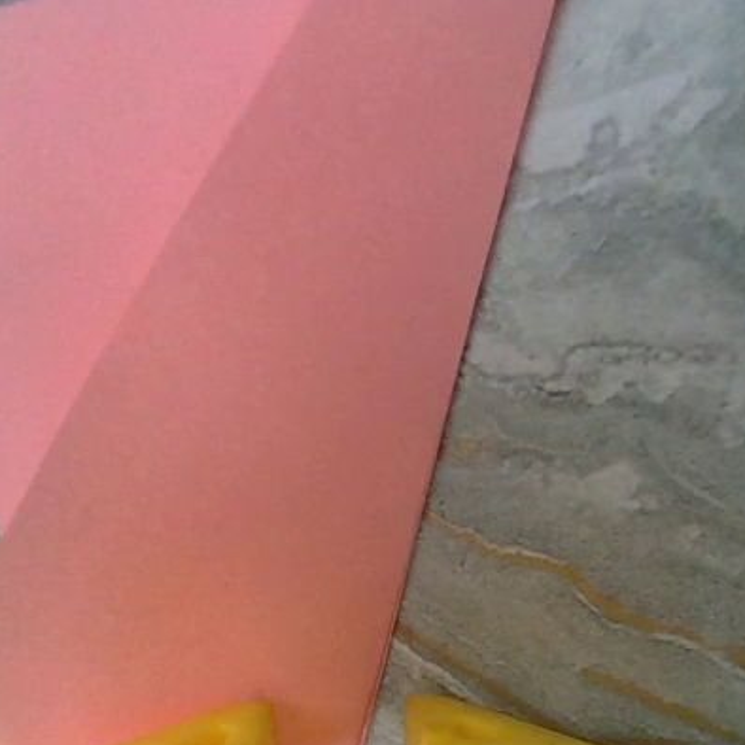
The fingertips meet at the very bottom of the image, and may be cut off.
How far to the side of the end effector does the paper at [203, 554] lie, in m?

Should be 0.018 m left.

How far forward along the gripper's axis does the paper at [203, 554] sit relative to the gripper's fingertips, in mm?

Approximately 14 mm.

